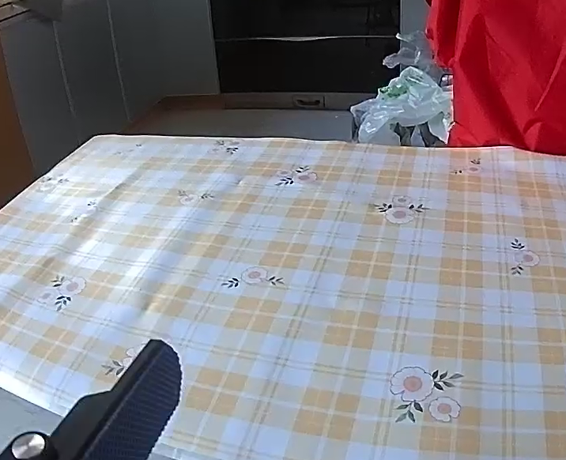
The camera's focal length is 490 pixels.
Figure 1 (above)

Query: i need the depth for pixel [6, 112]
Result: roughly 1.359 meters
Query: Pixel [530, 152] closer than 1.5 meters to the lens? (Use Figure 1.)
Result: yep
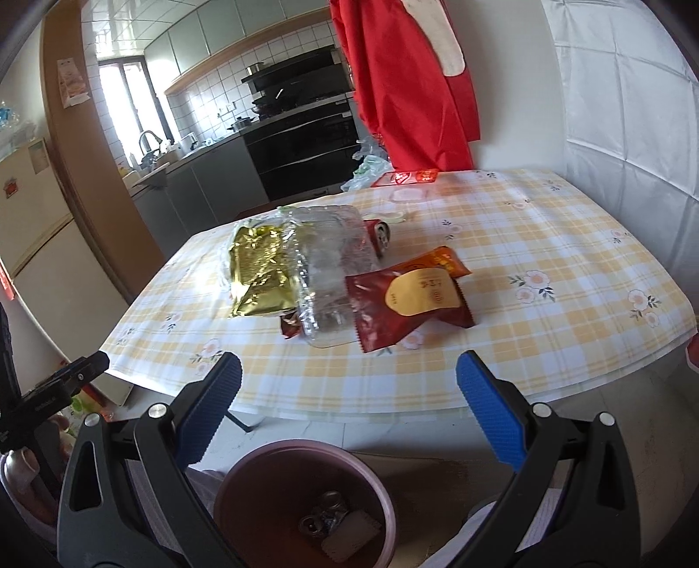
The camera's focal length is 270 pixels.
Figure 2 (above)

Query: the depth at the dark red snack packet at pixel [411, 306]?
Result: roughly 0.255 meters
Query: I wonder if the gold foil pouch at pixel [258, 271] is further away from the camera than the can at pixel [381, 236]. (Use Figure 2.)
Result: nope
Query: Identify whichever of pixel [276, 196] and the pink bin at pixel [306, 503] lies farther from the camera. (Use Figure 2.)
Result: pixel [276, 196]
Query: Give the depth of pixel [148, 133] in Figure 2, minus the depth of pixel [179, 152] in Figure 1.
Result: 0.685 meters
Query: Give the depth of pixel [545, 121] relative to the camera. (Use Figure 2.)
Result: roughly 0.487 meters
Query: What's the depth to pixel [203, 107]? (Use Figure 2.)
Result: roughly 2.137 meters
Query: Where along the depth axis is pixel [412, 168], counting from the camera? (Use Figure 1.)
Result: roughly 0.734 meters
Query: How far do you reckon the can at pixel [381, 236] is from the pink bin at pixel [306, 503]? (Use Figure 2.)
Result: roughly 0.546 meters
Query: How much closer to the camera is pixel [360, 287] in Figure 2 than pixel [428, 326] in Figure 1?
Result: 0.178 meters
